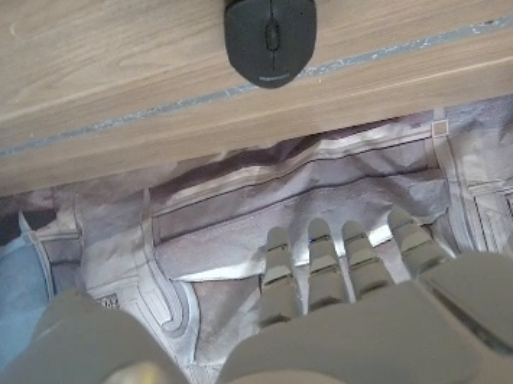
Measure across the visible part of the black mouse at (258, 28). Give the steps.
Actual span ≈ 5.6 cm
Edge pixels: (224, 28), (315, 28)
Span in pixels = 315 − 224 = 91 px
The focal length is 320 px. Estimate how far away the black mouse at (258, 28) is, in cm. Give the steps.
Depth = focal length × actual span / span in pixels = 320 × 5.6 / 91 = 19.7 cm
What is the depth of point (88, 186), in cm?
71.8
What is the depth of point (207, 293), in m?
0.68
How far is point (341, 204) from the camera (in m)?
0.59
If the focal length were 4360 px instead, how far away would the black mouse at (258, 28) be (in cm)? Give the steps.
Depth = focal length × actual span / span in pixels = 4360 × 5.6 / 91 = 268.3 cm
